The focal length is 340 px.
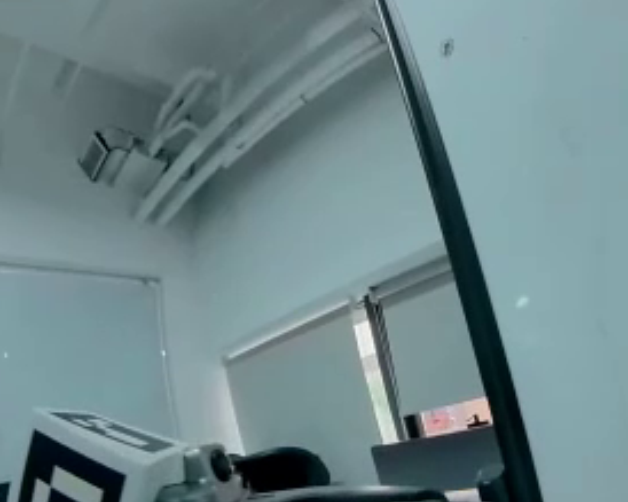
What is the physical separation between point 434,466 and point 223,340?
1.59 m

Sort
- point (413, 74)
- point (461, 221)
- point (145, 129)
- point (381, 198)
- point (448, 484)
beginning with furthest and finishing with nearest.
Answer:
point (145, 129) > point (381, 198) > point (448, 484) > point (413, 74) > point (461, 221)

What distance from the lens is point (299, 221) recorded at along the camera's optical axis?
195.4cm

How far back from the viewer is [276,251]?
80.50 inches

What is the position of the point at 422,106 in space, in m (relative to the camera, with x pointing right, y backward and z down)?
(0.087, -0.294, -0.129)

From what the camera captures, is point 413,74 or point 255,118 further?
point 255,118

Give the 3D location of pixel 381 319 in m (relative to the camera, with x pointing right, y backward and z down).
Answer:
(0.317, -1.643, 0.328)

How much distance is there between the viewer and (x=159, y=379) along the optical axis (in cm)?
215.4

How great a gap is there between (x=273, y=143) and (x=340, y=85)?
54.2 centimetres

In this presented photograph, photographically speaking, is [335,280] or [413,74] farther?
[335,280]

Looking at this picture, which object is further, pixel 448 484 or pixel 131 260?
pixel 131 260

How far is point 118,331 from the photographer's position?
6.988ft

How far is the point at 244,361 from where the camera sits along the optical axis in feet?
7.56

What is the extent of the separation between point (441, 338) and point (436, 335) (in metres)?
0.03

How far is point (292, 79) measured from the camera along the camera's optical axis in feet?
5.96

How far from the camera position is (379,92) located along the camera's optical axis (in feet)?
5.74

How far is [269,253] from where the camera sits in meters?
2.09

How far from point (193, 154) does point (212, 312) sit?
1.00m

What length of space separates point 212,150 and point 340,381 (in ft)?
5.08

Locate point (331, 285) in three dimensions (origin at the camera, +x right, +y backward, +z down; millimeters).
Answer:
(79, -1713, 164)

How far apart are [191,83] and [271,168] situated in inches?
27.04

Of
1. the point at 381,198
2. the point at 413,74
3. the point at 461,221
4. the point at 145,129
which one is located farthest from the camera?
the point at 145,129

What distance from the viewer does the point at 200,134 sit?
1.98 metres
